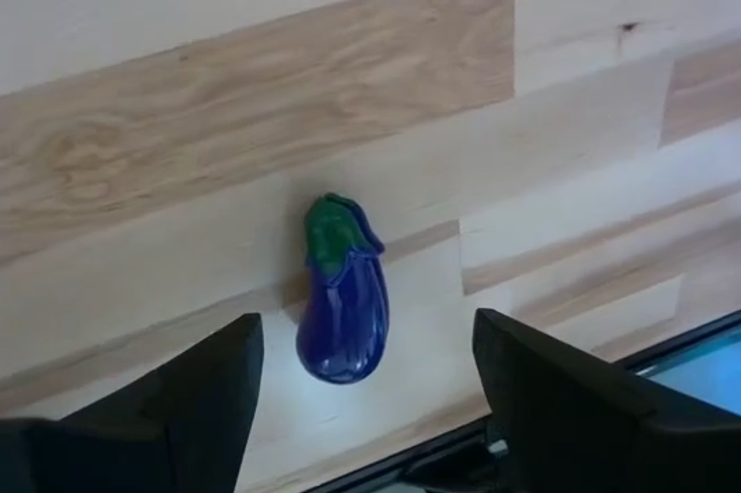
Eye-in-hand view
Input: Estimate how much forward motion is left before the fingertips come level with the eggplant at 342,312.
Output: Roughly 49 millimetres.
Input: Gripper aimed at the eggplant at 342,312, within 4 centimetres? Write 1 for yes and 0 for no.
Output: 1
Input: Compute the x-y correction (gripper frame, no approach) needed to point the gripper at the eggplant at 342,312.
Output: 4 millimetres left, then 20 millimetres down.
